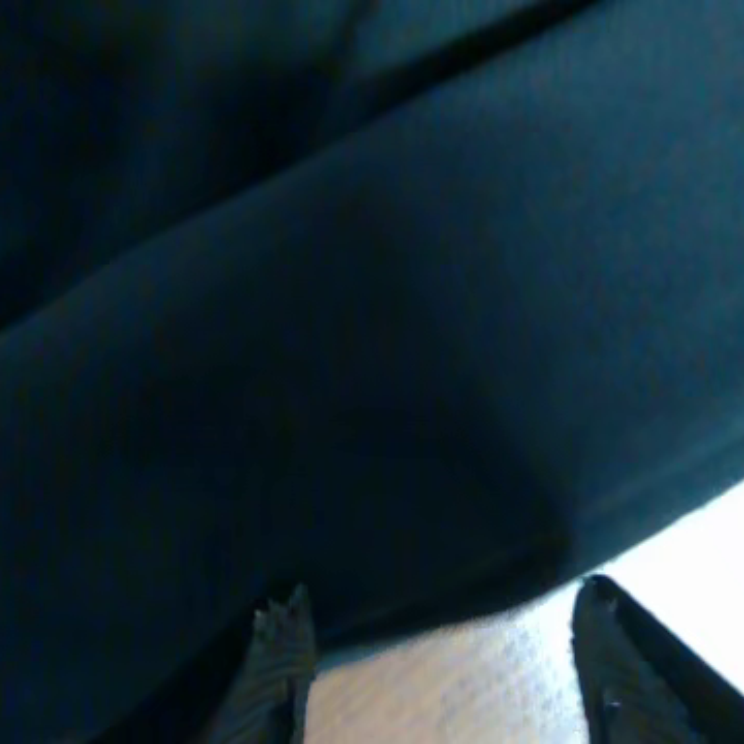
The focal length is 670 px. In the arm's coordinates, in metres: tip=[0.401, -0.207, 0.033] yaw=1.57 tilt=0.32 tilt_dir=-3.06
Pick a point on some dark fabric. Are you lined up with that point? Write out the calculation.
Dark fabric: pixel (410, 381)
Spot straight below the gripper: (444, 524)
Error right in the picture ≈ -0.007 m
Error up in the picture ≈ 0.027 m
Picture right, in the arm's axes = (cos(yaw), sin(yaw)) = (cos(1.57), sin(1.57)) = (0.001, 1.000)
Picture up, in the arm's axes = (-sin(yaw), cos(yaw)) = (-1.000, 0.001)
Move = error right × picture right + error up × picture up = -0.007 × (0.001, 1.000) + 0.027 × (-1.000, 0.001) = (-0.027, -0.007) m
Target = tip + move = (0.401, -0.207) + (-0.027, -0.007) = (0.374, -0.214) m
Distance to move = √((-0.027)² + (-0.007)²) = 0.028 m
Lined up (within 0.02 m)? 0.028 ≥ 0.02, so no
